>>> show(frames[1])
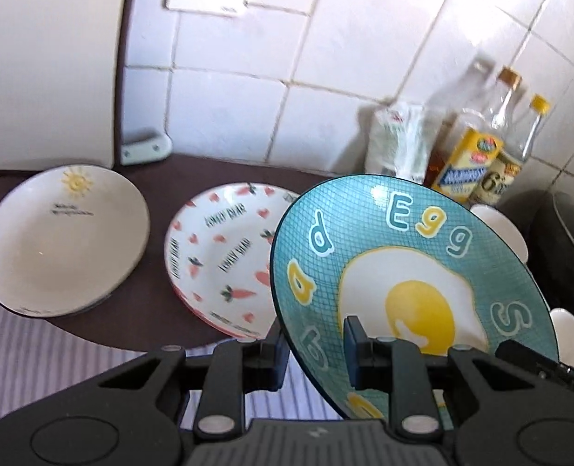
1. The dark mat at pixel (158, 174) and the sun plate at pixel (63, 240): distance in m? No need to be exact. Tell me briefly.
Just about 0.15m.
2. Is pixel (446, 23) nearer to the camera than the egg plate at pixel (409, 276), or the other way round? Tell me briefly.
Should be the egg plate at pixel (409, 276).
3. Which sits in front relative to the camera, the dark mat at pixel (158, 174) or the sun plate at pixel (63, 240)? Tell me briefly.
The sun plate, by the look of it.
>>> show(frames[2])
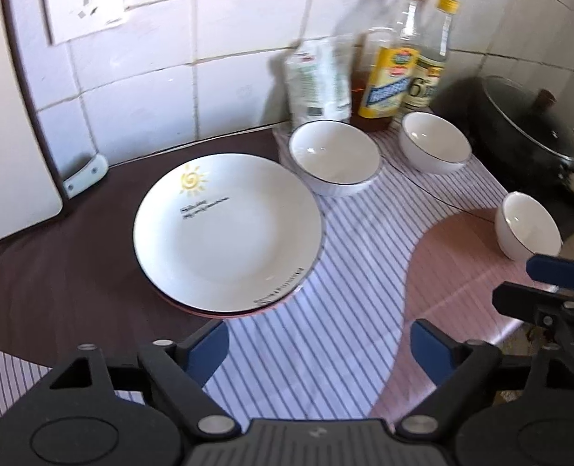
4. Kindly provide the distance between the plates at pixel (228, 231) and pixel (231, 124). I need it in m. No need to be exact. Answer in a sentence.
It's about 0.20m.
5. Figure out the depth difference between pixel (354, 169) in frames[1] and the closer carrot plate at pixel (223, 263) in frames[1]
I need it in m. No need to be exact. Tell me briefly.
0.18m farther.
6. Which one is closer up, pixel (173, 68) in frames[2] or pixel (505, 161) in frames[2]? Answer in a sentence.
Pixel (173, 68) in frames[2] is nearer the lens.
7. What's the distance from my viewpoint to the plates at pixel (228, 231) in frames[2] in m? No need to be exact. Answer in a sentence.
It's 0.39m away.
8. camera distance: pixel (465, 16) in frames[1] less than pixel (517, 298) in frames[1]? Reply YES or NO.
NO
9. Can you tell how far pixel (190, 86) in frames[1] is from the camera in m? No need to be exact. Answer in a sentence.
I'd estimate 0.40m.
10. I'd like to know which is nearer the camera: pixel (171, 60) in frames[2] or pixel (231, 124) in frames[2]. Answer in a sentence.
Pixel (171, 60) in frames[2] sits closer.
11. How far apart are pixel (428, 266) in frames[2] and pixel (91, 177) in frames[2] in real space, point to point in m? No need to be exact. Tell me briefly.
Estimated: 0.46m.
